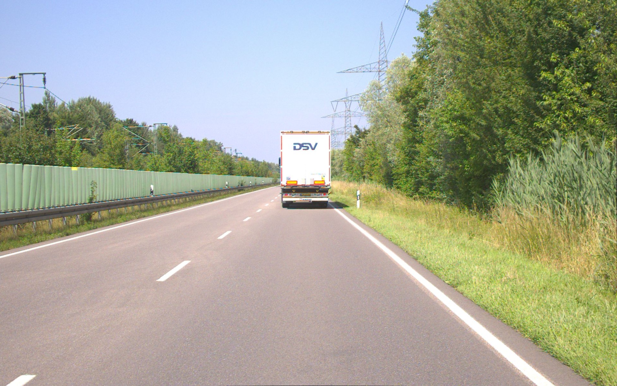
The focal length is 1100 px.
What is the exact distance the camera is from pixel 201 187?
73.2 meters

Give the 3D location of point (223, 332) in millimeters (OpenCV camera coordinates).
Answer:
(-813, 1384, 10733)

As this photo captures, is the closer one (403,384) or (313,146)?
(403,384)

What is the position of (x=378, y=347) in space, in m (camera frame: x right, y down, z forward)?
(0.64, 1.41, 9.86)

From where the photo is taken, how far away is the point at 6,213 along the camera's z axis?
26.8m

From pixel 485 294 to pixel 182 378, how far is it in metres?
6.03

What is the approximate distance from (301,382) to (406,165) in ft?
235

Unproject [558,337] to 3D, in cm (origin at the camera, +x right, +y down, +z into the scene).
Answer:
(223, 131, 976)

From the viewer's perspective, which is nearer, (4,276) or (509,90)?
(4,276)

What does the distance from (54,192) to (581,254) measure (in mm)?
18558

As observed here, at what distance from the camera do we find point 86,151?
2134 inches

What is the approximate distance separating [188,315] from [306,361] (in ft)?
10.6

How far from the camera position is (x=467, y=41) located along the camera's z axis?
38.4 m

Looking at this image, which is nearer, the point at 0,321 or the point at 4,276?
the point at 0,321

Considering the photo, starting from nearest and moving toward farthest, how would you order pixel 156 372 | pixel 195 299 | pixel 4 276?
pixel 156 372 → pixel 195 299 → pixel 4 276

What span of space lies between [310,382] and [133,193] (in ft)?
125

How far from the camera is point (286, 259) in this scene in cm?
1998

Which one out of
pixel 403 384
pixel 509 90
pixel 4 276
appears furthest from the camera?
pixel 509 90

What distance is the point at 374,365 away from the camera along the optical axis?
8.98m

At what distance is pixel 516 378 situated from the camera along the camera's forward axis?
8319 millimetres

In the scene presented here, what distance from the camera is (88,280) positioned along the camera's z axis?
53.0 feet

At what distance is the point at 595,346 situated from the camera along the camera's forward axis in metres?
9.02

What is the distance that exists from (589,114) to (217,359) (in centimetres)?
2297
